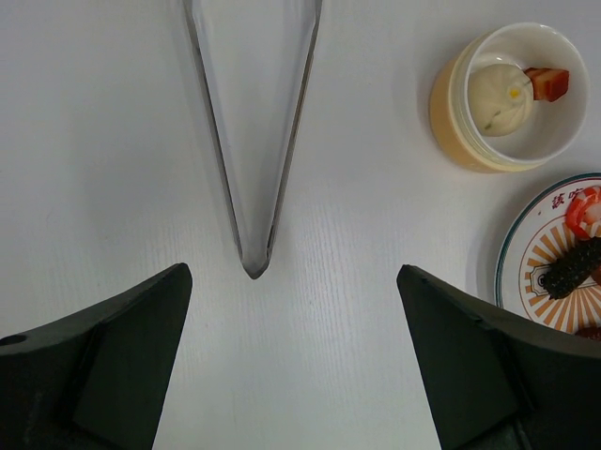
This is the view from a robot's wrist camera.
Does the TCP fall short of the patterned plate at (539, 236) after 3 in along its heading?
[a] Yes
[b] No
a
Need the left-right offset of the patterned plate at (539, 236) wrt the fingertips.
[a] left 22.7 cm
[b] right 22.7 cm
b
